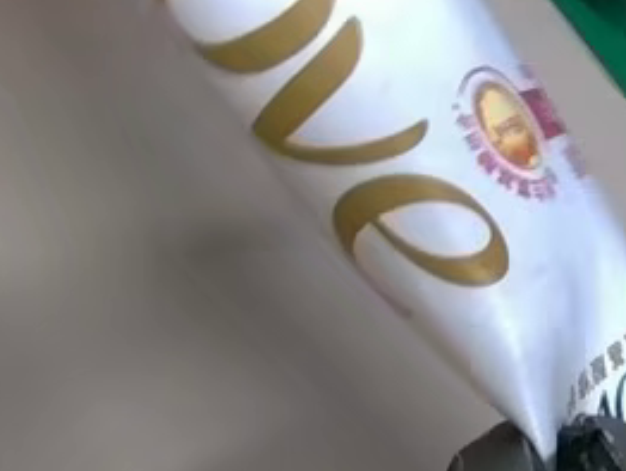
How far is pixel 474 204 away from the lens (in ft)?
0.30

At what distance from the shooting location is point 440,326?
0.302ft

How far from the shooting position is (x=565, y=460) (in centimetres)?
8.4

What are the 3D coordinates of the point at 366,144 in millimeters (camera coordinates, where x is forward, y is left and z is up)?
(92, -5, 8)

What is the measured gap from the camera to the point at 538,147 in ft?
0.33

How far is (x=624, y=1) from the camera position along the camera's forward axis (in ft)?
1.22

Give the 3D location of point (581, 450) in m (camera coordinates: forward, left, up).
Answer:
(0.082, -0.024, -0.019)

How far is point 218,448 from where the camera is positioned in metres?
0.15

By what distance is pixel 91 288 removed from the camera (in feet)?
0.53

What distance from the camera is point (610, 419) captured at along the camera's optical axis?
8.3 cm

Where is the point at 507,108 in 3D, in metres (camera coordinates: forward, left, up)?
(0.098, -0.020, 0.013)

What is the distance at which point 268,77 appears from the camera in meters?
0.09
